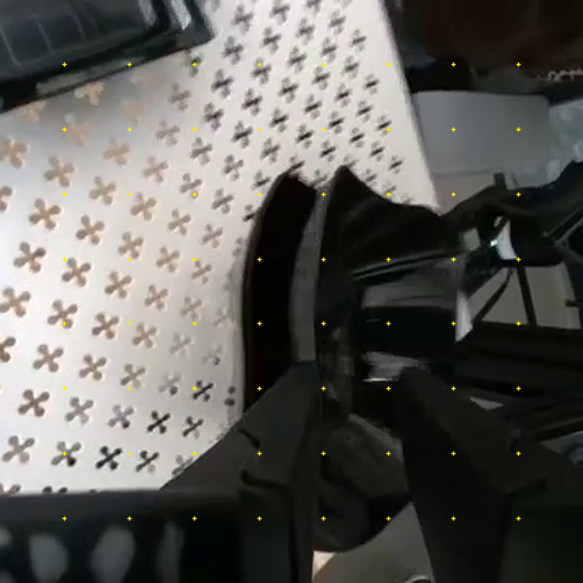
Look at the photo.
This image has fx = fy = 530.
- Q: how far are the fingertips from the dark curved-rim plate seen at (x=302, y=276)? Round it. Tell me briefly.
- Approximately 4 cm.
